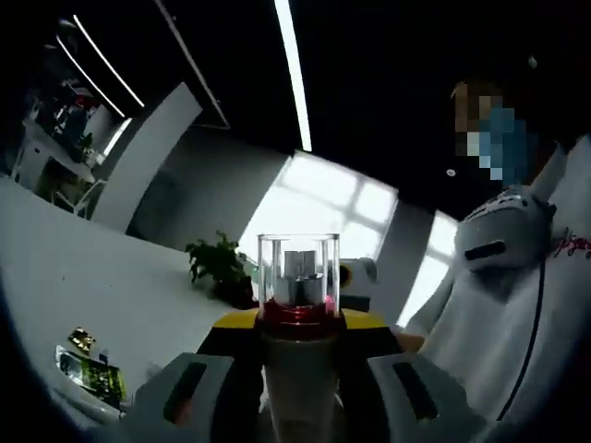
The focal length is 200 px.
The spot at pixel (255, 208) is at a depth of 2.8 m.
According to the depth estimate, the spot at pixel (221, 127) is 3.2 m from the camera.
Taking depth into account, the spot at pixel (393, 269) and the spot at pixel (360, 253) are 0.5 m apart.
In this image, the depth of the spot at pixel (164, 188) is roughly 2.9 m.
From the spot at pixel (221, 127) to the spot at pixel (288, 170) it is 1.7 m.
